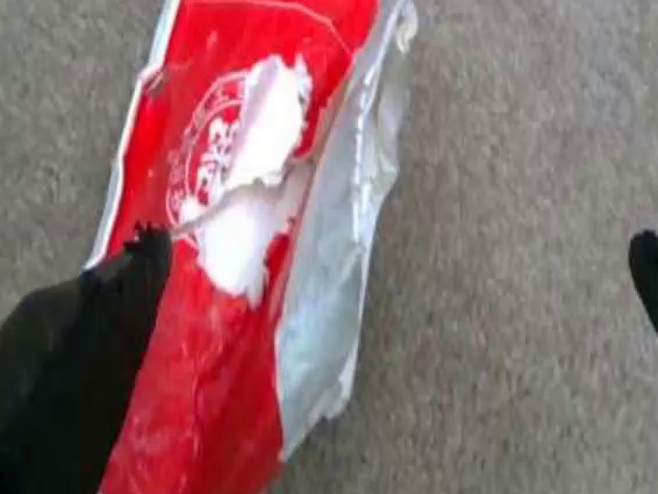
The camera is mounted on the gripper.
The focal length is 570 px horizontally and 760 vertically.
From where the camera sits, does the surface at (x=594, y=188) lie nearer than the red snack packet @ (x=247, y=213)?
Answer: no
